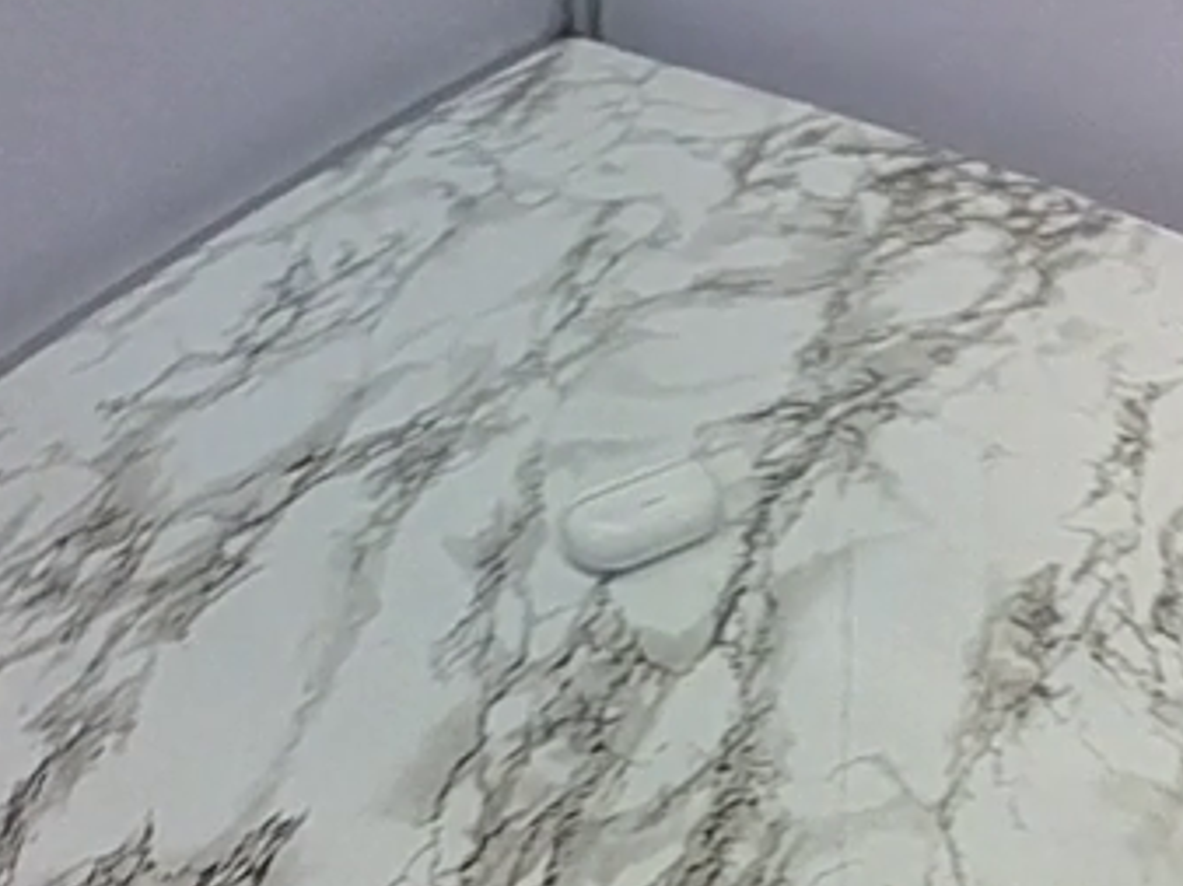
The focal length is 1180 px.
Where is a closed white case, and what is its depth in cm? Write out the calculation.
Position in the image: (635, 516)
Edge pixels: (565, 546), (723, 487)
Apparent size = sqrt((723 - 565)**2 + (546 - 487)**2) = 169 px
True size ~ 6.8 cm
Distance from the camera = focal length * true size / apparent size = 1180 * 6.8 / 169 = 47.5 cm
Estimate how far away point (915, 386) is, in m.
0.551
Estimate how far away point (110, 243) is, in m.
0.607
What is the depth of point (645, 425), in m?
0.525
